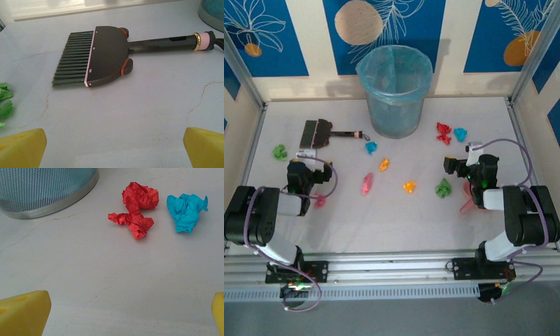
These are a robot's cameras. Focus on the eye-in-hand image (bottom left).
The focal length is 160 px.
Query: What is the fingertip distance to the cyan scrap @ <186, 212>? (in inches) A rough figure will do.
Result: 6
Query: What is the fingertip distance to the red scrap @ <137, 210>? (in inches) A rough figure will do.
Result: 6
